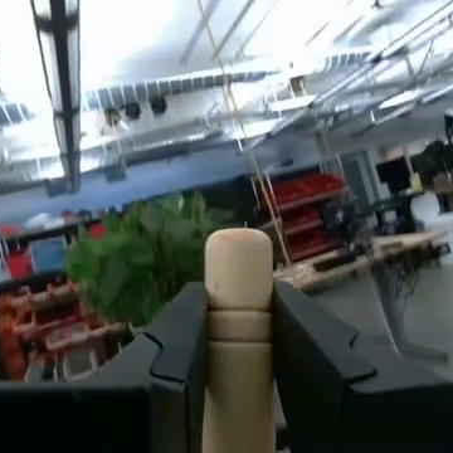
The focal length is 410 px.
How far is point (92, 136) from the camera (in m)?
4.755
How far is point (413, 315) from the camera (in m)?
3.458
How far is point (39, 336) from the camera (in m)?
2.130
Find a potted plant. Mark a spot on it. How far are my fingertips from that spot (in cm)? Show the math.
Where the fingertips would meet: at (234, 297), depth ≈ 10.9 cm
Potted plant: at (132, 266), depth ≈ 43.8 cm
Ahead = object depth − fingertip depth = 43.8 − 10.9 = 32.9 cm
Right of the fingertips ≈ -7.7 cm
Down from the fingertips ≈ 2.3 cm
Total distance = √(ahead² + right² + down²) = √(32.9² + (-7.7)² + 2.3²) = 33.9 cm
